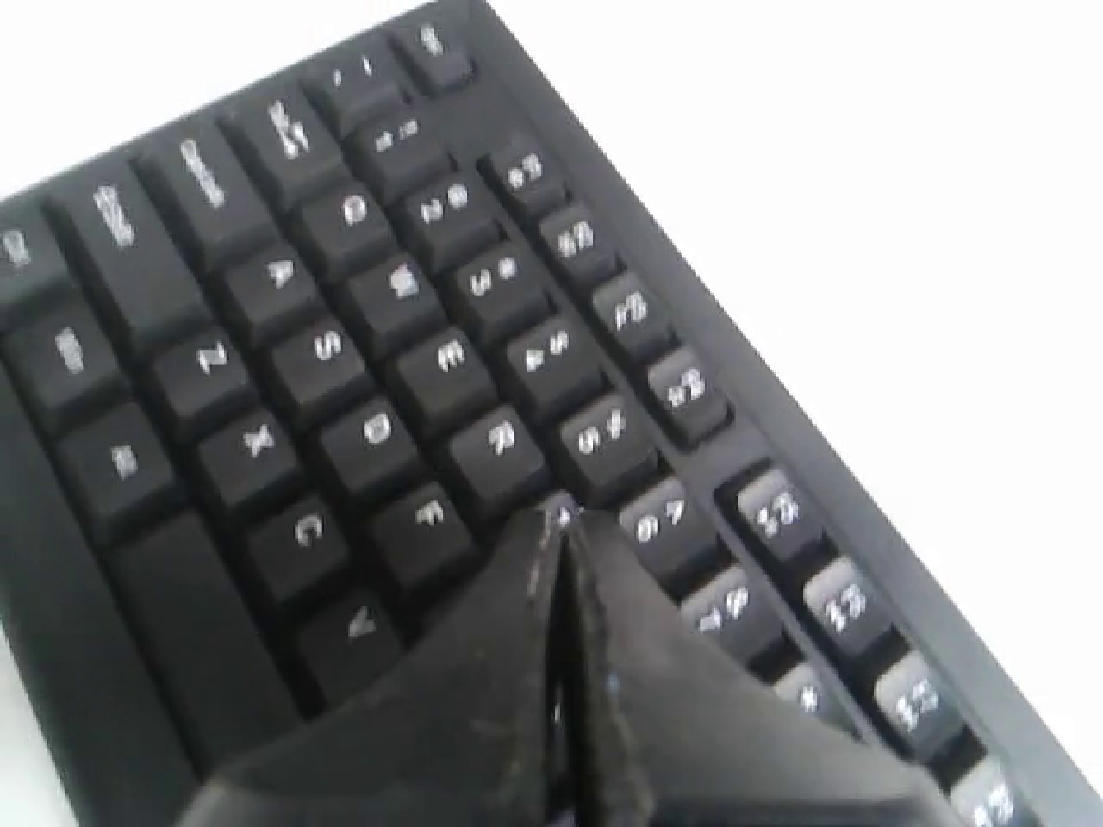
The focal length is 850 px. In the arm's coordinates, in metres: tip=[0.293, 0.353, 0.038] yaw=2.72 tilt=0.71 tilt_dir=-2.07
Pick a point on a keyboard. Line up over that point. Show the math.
Keyboard: pixel (357, 314)
Going straight down, the gripper lands at: (544, 631)
Gap right in the picture ≈ -0.037 m
Gap up in the picture ≈ 0.058 m
Picture right, in the arm's axes = (cos(yaw), sin(yaw)) = (cos(2.72), sin(2.72)) = (-0.912, 0.409)
Picture up, in the arm's axes = (-sin(yaw), cos(yaw)) = (-0.409, -0.912)
Move = gap right × picture right + gap up × picture up = -0.037 × (-0.912, 0.409) + 0.058 × (-0.409, -0.912) = (0.010, -0.068) m
Goal = tip + move = (0.293, 0.353) + (0.010, -0.068) = (0.303, 0.285) m
Length of the move = √(0.010² + (-0.068)²) = 0.069 m
Lined up before the move (within 0.02 m)? 0.069 ≥ 0.02, so no
